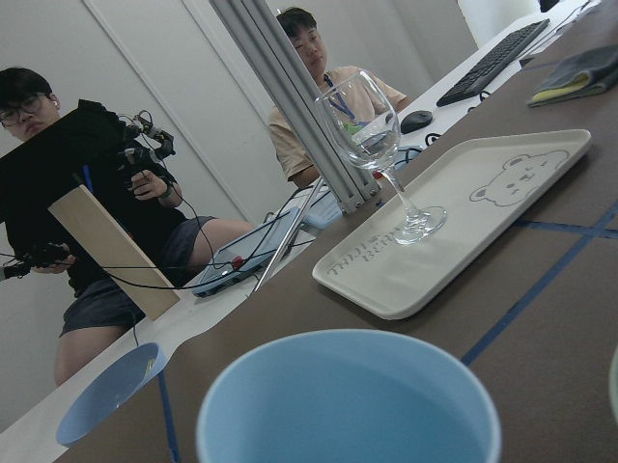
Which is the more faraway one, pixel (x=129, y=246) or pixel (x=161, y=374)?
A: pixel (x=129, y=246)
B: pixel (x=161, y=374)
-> A
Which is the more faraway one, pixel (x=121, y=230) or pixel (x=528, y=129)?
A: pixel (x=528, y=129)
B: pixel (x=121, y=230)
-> B
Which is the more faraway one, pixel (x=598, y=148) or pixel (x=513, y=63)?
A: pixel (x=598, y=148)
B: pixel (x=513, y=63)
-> B
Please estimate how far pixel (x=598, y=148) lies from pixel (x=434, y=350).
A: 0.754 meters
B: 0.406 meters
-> B
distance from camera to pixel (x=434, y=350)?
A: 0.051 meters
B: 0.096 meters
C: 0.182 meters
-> C
